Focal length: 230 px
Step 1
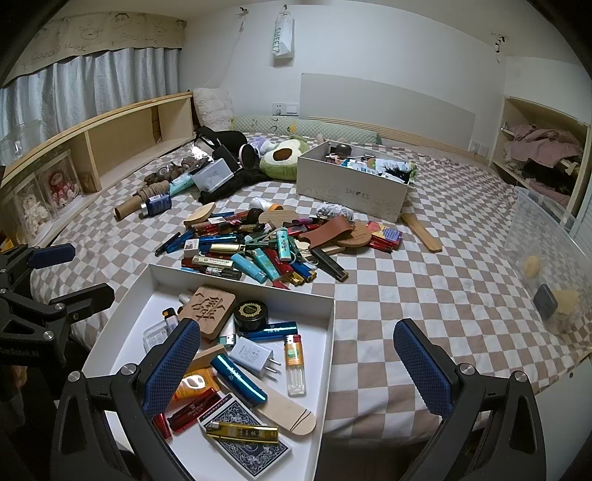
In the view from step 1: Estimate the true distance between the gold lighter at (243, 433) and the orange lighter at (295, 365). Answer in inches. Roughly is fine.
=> 4
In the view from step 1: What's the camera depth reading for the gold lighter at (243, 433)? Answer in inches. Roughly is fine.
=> 7
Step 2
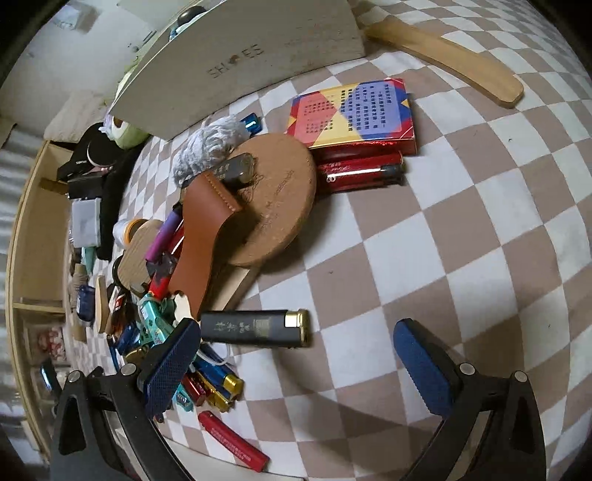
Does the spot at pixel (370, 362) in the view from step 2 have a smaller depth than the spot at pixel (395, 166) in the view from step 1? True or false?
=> true
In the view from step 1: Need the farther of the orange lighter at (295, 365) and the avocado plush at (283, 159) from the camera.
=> avocado plush
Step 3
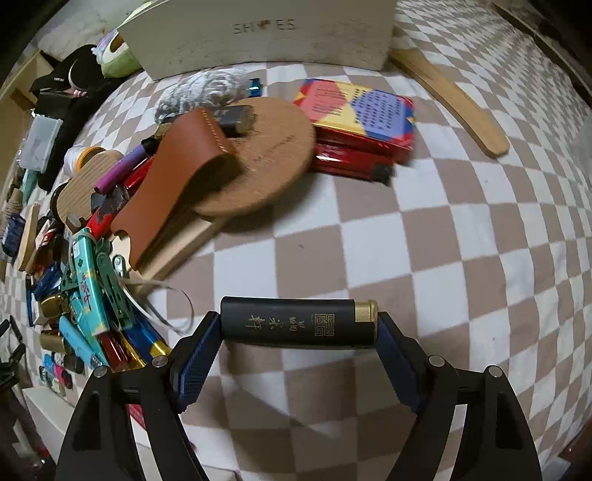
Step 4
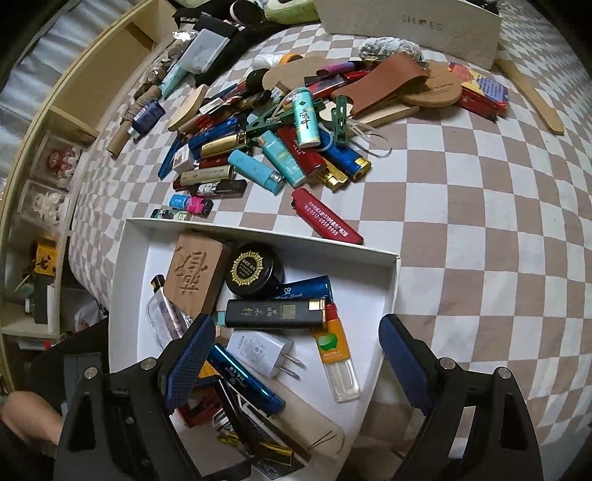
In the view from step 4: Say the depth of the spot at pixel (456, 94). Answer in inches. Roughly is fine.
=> 6
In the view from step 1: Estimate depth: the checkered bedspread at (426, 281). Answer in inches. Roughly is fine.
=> 15
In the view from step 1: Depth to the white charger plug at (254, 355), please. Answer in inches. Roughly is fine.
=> 10
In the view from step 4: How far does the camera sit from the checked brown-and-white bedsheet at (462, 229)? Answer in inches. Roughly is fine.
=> 6
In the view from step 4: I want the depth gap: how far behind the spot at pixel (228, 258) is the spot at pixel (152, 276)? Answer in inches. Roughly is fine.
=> 3
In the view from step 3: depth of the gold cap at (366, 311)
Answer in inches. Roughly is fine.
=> 4
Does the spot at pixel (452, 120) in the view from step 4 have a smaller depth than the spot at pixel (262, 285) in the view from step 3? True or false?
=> false
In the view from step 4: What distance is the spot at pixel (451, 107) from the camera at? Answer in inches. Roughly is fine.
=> 7
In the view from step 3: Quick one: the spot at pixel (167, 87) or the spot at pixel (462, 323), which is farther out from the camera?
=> spot at pixel (167, 87)
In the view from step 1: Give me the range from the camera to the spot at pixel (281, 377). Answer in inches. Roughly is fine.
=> 10
